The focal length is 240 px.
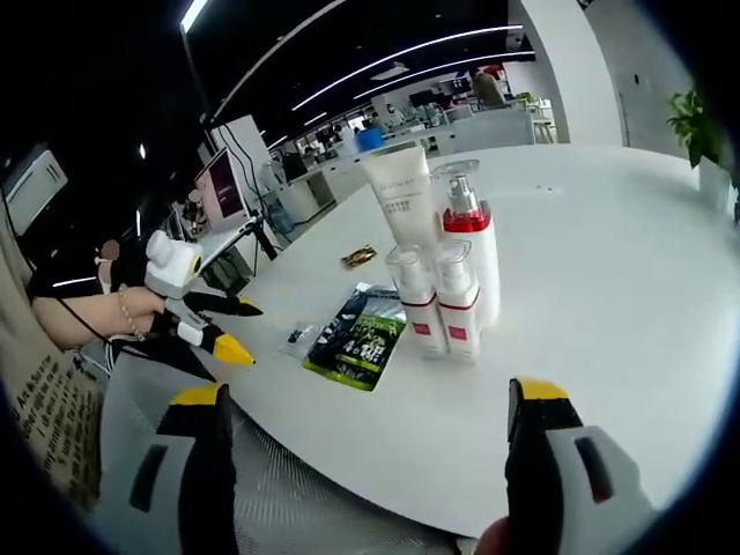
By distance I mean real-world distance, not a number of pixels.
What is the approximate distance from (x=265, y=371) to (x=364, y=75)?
17.100ft

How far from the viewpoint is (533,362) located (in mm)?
174

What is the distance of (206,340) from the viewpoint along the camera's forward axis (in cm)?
21.9

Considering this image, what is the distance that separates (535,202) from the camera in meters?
0.383

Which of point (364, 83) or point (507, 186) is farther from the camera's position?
point (364, 83)

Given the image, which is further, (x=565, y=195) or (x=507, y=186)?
(x=507, y=186)

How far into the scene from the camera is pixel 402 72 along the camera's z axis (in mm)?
3578

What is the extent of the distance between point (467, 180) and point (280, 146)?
222.22 inches

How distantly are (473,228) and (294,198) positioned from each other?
3.495m

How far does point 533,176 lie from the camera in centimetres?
48.7

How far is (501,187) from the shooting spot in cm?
49.4

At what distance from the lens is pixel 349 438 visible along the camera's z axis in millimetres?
188

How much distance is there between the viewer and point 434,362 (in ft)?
0.740

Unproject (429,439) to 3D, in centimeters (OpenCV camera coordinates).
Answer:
(5.0, 13.5, 16.2)

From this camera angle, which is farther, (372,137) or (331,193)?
(331,193)

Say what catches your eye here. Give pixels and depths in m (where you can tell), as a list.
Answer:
- flat sachet (356, 335): 0.293 m
- tabletop (601, 266)

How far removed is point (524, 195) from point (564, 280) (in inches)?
11.13

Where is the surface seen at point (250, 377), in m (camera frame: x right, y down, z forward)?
(-0.174, 0.149, 0.306)
